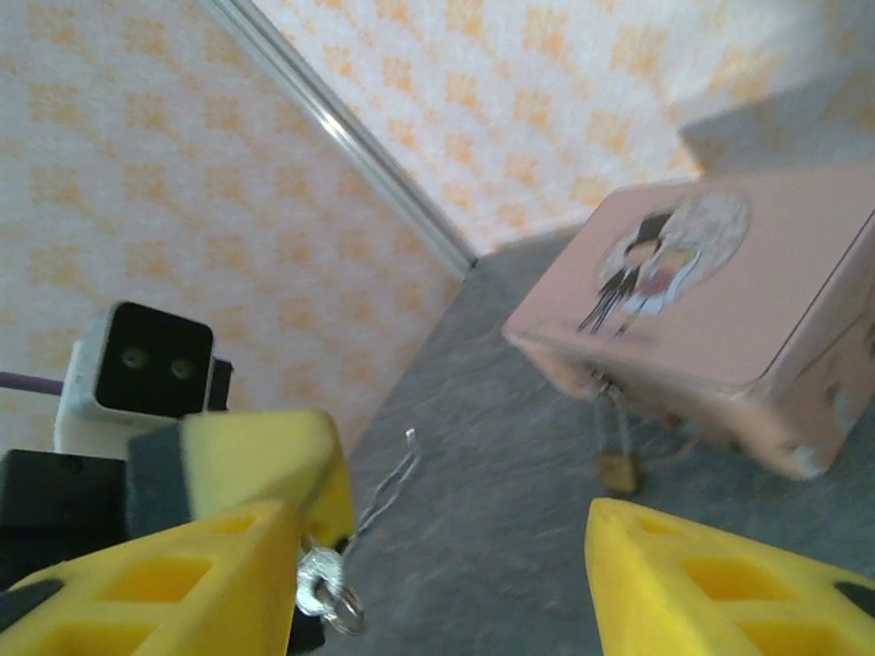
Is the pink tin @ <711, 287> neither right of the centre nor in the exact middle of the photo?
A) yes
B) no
B
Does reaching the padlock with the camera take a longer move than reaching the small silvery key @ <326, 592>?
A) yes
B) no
A
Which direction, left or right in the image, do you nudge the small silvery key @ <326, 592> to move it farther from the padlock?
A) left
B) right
A
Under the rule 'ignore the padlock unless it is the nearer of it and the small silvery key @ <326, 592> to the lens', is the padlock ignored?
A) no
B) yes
B
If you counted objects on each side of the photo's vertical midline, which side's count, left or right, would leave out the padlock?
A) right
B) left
B
